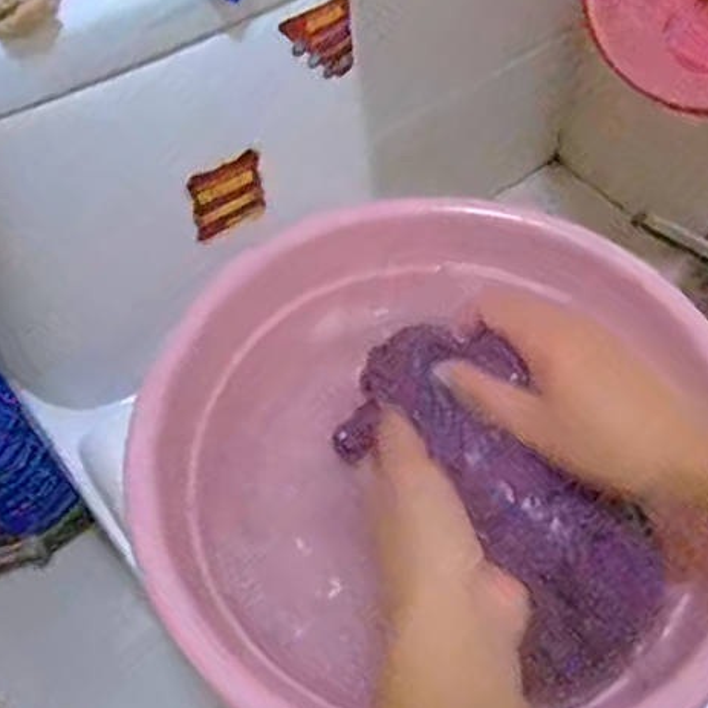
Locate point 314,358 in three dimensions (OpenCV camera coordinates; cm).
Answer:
(-2.8, 0.3, 62.5)

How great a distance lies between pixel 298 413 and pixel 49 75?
0.895 ft

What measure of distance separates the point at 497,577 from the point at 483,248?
0.28 meters

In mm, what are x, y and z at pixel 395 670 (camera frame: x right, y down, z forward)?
(19, 140, 399)

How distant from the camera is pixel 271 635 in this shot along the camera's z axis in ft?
1.75

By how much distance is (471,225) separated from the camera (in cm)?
62.4

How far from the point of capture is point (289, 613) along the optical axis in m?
0.55

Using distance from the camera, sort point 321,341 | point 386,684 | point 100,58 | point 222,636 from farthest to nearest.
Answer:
point 321,341 > point 100,58 > point 222,636 > point 386,684

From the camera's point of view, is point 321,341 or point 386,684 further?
point 321,341

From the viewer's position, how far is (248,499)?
57.7 centimetres

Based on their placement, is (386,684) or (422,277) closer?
(386,684)

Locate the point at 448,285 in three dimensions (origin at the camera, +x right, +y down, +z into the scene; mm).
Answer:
(70, -51, 639)

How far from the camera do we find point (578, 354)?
45.1cm

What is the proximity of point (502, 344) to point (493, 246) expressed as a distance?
176 mm

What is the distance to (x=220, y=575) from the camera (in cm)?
54.4

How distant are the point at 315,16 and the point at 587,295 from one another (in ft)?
0.91

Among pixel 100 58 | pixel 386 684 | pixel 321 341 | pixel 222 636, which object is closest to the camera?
pixel 386 684

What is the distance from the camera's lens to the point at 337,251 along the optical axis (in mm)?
632

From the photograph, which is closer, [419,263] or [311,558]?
[311,558]

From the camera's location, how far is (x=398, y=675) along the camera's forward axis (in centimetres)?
39.7

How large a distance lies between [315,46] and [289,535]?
344mm

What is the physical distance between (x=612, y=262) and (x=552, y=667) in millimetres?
272

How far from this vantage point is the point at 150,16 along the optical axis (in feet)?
1.83
